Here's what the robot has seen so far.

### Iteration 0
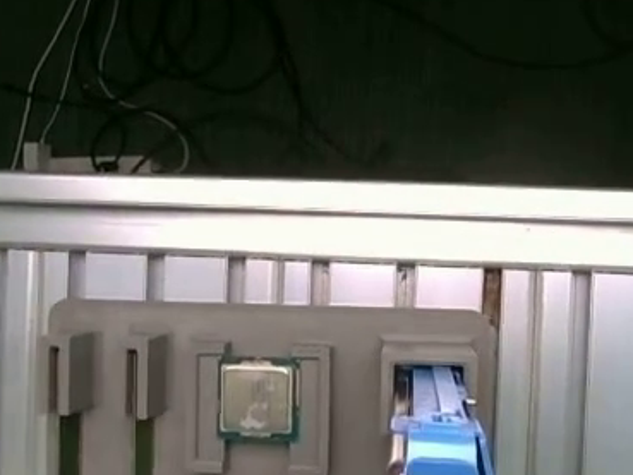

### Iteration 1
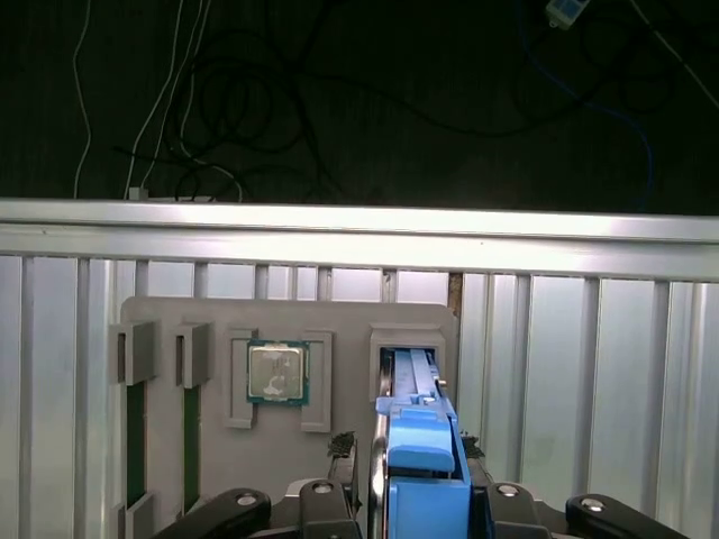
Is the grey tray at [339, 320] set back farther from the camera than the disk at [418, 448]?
Yes

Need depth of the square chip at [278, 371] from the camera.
25.7 centimeters

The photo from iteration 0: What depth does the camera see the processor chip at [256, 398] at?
29.9 centimeters

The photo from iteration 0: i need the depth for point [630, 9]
108.7 centimeters

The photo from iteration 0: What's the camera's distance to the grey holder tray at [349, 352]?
30.5 centimeters

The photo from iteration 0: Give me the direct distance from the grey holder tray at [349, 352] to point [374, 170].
85.8 centimeters

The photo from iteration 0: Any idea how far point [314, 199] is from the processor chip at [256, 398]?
9.4 centimeters

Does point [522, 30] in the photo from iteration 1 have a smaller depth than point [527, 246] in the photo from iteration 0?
No

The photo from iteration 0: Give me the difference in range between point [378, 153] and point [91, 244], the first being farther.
81.0 centimeters

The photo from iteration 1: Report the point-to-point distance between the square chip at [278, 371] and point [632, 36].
120.5 centimeters

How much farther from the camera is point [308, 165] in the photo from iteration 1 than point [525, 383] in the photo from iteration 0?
80.7 centimeters

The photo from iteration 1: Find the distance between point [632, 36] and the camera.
103.1 centimeters

